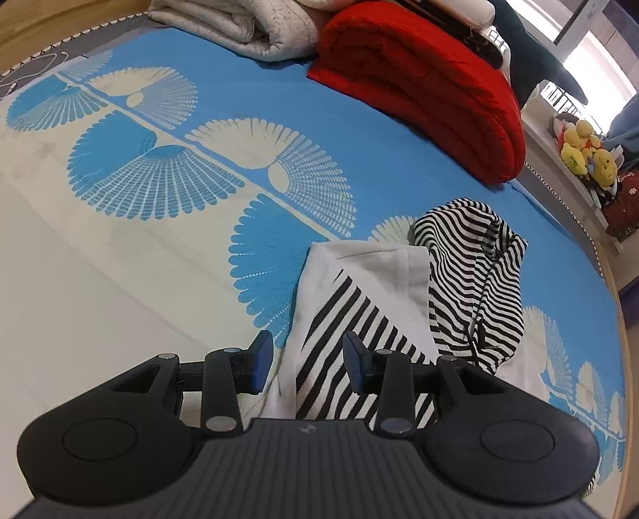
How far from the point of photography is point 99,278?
24.8 cm

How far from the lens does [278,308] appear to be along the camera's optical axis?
0.31 m

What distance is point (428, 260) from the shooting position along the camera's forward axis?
0.35 metres

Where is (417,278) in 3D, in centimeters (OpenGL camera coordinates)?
(13.0, -1.4, -35.4)

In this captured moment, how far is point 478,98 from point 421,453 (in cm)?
67.0

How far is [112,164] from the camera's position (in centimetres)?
31.3

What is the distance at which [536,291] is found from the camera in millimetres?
515

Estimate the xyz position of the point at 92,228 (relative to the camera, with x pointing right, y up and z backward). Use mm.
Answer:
(-249, 44, -267)

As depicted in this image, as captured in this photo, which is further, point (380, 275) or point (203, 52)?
point (203, 52)

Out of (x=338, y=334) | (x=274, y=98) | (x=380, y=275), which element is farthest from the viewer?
(x=274, y=98)

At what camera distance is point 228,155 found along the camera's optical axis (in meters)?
0.39

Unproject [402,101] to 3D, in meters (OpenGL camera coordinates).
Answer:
(0.207, 0.381, -0.583)

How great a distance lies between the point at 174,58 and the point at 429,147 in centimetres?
62.2

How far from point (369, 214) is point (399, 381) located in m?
0.37

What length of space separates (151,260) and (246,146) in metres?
0.23

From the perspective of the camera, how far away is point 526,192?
0.73 meters

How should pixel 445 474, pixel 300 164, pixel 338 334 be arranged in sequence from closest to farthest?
pixel 445 474
pixel 338 334
pixel 300 164

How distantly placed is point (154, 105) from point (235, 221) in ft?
0.91

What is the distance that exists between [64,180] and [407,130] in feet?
2.25

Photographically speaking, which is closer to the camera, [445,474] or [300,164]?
[445,474]

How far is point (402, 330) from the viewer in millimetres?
335

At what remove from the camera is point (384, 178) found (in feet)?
1.61

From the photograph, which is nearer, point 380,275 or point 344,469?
point 344,469
